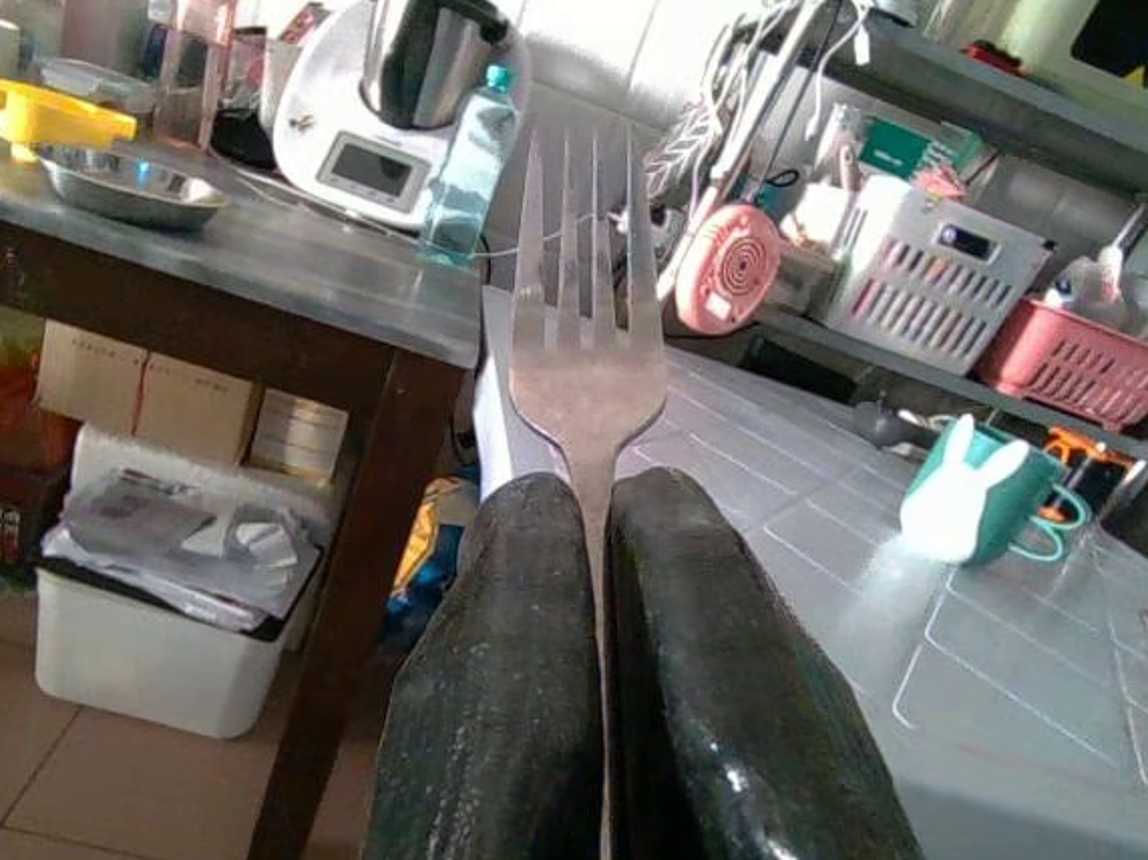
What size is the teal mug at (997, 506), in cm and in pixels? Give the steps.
Actual size ≈ 9.5 cm
Opposite edges: (969, 563), (1028, 445)
Apparent size = √((1028 - 969)² + (563 - 445)²) = 132 px
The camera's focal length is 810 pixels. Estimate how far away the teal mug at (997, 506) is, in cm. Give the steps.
Depth = focal length · actual size / apparent size = 810 · 9.5 / 132 = 58.3 cm
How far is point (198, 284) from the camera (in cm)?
67.8
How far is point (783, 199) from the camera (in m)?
1.210
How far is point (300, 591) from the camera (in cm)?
113.0
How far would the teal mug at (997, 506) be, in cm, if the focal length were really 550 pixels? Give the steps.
Depth = focal length · actual size / apparent size = 550 · 9.5 / 132 = 39.6 cm
